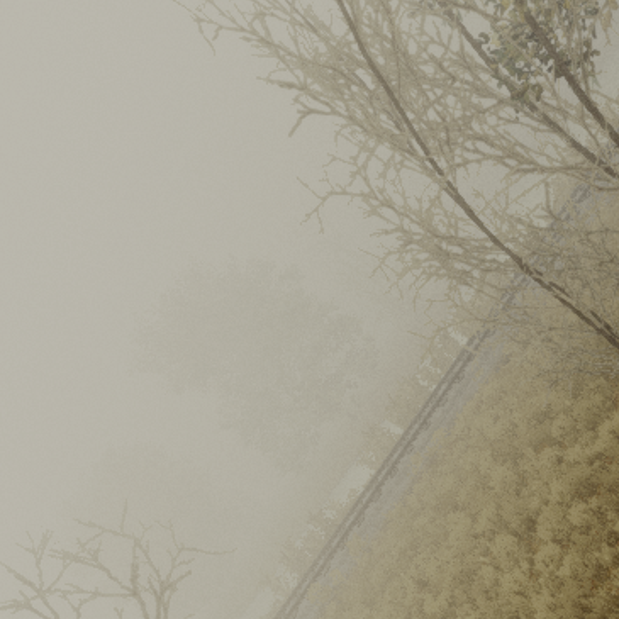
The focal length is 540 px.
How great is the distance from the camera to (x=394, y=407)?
888 inches

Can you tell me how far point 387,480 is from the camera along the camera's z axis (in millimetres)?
18071

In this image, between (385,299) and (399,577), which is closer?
(399,577)

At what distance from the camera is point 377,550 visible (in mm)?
14885

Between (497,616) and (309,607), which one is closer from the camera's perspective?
(497,616)

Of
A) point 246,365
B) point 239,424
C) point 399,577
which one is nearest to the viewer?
point 399,577

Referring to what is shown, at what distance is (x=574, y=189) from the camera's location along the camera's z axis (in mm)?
22192

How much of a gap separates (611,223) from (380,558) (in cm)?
1183

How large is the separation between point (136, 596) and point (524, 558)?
7.17 metres

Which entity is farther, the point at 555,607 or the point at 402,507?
the point at 402,507

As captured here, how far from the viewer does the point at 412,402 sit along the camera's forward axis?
78.2ft

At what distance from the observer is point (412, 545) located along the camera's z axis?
12.6m

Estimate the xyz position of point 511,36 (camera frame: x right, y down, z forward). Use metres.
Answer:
(2.98, -3.92, 8.18)

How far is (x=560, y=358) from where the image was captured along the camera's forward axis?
797 cm

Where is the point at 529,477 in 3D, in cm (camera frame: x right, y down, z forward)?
(410, 313, 932)

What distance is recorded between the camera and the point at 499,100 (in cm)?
809

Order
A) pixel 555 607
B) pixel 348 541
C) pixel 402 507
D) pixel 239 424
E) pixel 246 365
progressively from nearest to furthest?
pixel 555 607
pixel 402 507
pixel 348 541
pixel 239 424
pixel 246 365

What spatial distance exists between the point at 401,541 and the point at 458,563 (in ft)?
11.9

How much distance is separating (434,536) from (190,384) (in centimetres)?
3029

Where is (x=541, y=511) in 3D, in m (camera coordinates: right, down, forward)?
(4.07, 3.55, 8.67)
